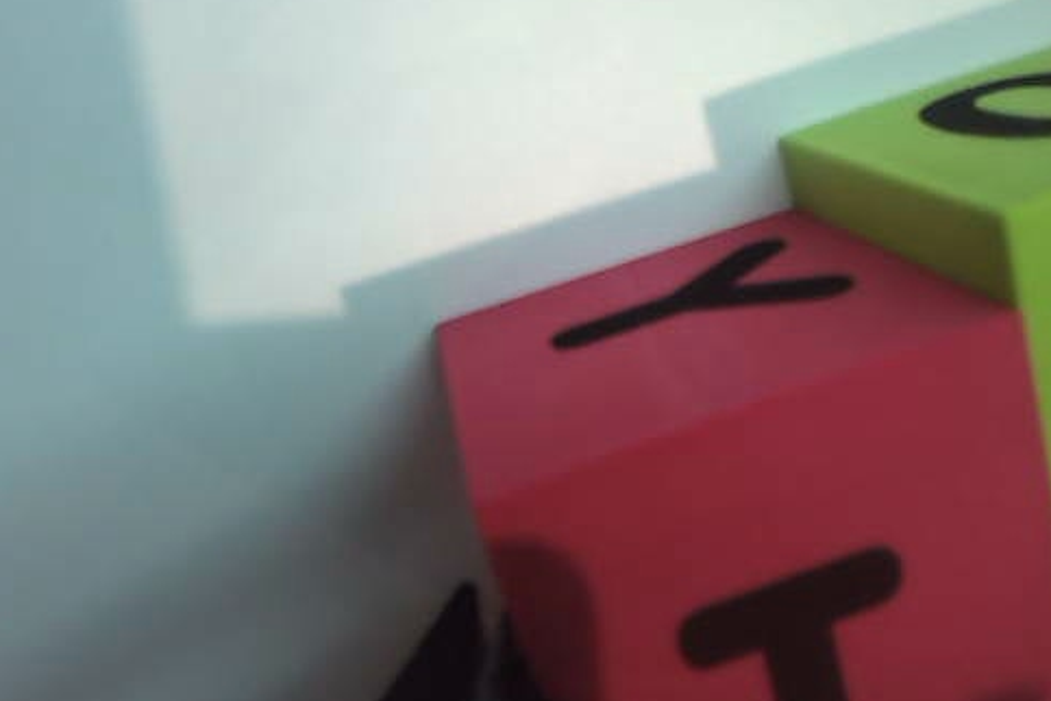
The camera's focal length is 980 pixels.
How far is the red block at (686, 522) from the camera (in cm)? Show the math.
Real size ≈ 5.1 cm
Opposite edges: (492, 556), (1043, 461)
Apparent size = √((1043 − 492)² + (556 − 461)²) = 559 px
Depth = focal length × real size ÷ apparent size = 980 × 5.1 ÷ 559 = 8.9 cm
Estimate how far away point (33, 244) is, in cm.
11.5
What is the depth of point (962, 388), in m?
0.088
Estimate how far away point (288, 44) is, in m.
0.117
